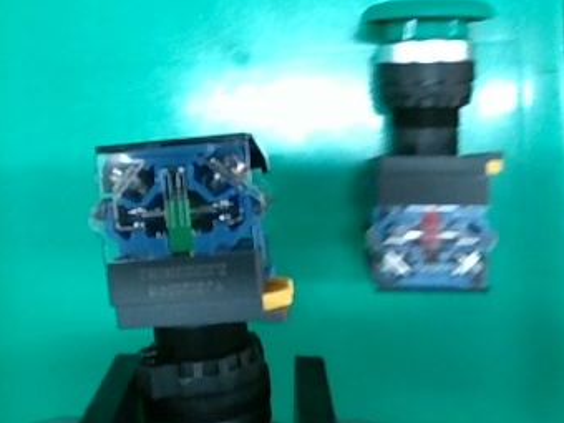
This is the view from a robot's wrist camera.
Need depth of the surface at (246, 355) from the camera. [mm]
143 millimetres.
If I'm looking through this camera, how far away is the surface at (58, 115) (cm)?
Estimated at 22.0 centimetres.
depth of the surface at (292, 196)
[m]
About 0.217 metres from the camera.
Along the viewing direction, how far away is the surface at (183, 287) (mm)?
I'd say 136 millimetres.
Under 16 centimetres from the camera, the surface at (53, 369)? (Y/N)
N
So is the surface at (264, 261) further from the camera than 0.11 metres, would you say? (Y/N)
Y
